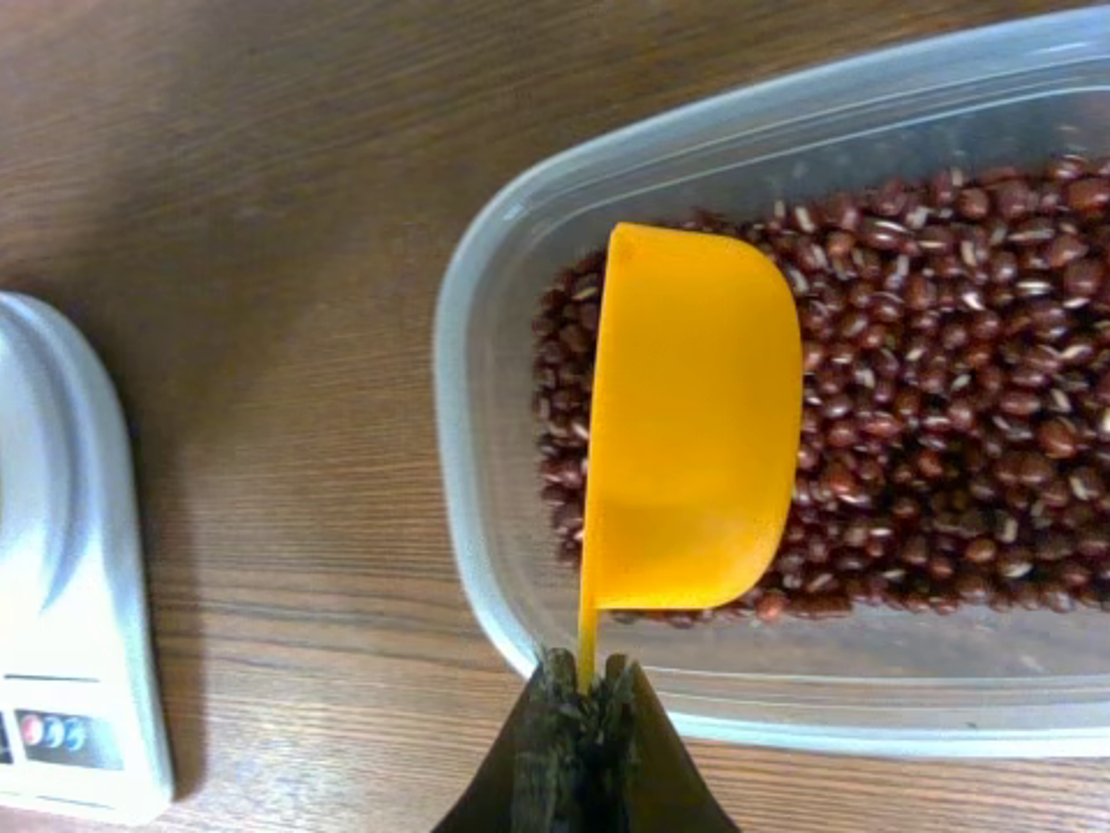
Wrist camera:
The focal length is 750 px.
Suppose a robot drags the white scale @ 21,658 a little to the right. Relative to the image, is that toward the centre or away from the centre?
toward the centre

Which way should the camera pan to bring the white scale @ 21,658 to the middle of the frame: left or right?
left

